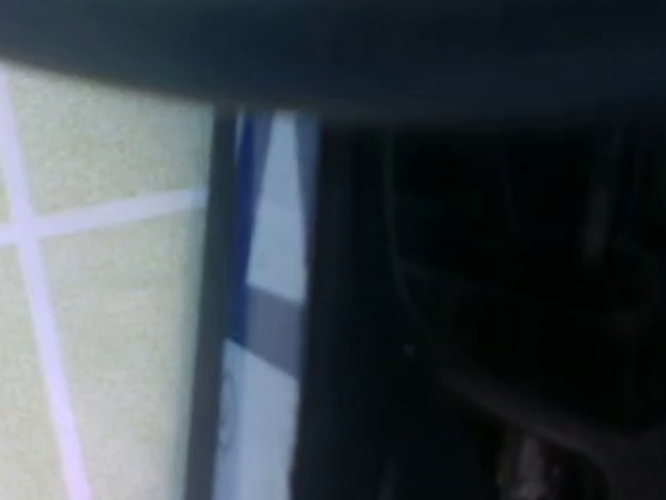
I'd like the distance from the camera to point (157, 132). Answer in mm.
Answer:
Point (157, 132) sits about 147 millimeters away.
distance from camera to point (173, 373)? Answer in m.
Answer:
The depth is 0.149 meters.
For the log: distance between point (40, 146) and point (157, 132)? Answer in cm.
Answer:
They're about 1.5 centimeters apart.
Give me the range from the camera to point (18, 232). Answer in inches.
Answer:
5.7 inches from the camera.
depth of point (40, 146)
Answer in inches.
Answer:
The camera is 5.7 inches from point (40, 146).
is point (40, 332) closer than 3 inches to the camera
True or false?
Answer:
false
